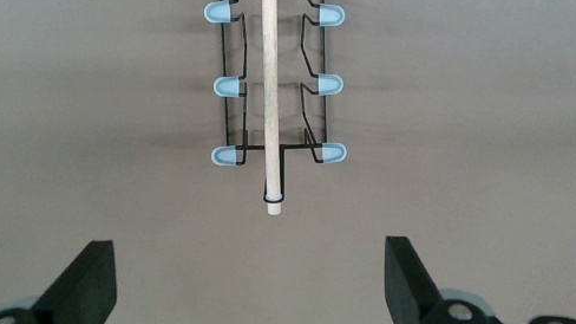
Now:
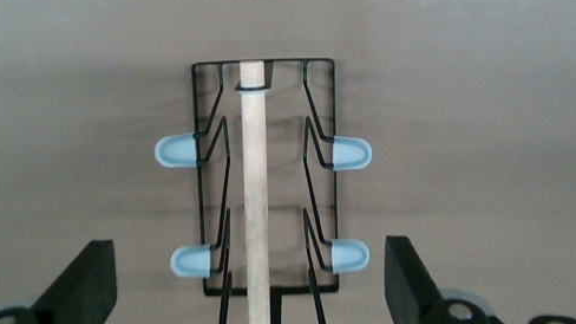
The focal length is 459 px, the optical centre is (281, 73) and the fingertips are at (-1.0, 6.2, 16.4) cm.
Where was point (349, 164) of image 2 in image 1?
[330, 23]
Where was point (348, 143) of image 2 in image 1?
[329, 9]
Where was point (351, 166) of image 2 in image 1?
[331, 23]
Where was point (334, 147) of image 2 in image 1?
[320, 12]
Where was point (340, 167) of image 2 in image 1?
[325, 24]
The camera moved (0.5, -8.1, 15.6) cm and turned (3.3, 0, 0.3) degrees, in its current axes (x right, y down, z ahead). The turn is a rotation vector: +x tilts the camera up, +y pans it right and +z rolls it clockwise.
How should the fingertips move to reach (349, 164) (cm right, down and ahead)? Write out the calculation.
Match in image 1: (330, 23)
Lens distortion: small
With the camera's turn undone = (330, 23) rotated by (-3.3, 0, -0.3) degrees = (330, 49)
Disparity in y = 49 - 164 = -115 px
Pixels from centre = 49 - 73 = -24 px
Depth = (focal length · move down - pixels from centre · move ahead) / disparity = (459 · (-8.1) - (-24) · 15.6) / (-115) = (-3717.9 - (-374.4)) / (-115) = -3343.5 / (-115) = 29.1 cm
Right of the camera = (x - centre x) · depth / focal length = (349 - 281) · 29.1 / 459 = 4.3 cm
Down from the camera = (y - centre y) · depth / focal length = (164 - 73) · 29.1 / 459 = 5.8 cm
Offset = (right, down, depth) - fingertips = (4.3, 5.8, 29.1) - (-1.0, 6.2, 16.4) = (5.3, -0.4, 12.7) cm
If I closed now, would that point be between the fingertips? no
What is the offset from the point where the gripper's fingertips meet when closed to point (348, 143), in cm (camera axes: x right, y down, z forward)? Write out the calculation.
Match in image 1: (329, 9)
Lens distortion: small
With the camera's turn undone = (329, 9) rotated by (-3.3, 0, -0.3) degrees = (328, 36)
Disparity in y = 36 - 143 = -107 px
Pixels from centre = 36 - 73 = -37 px
Depth = (focal length · move down - pixels from centre · move ahead) / disparity = (459 · (-8.1) - (-37) · 15.6) / (-107) = (-3717.9 - (-577.2)) / (-107) = -3140.7 / (-107) = 29.4 cm
Right of the camera = (x - centre x) · depth / focal length = (348 - 281) · 29.4 / 459 = 4.3 cm
Down from the camera = (y - centre y) · depth / focal length = (143 - 73) · 29.4 / 459 = 4.5 cm
Offset = (right, down, depth) - fingertips = (4.3, 4.5, 29.4) - (-1.0, 6.2, 16.4) = (5.3, -1.7, 13.0) cm
If I closed now, would that point be between the fingertips? no
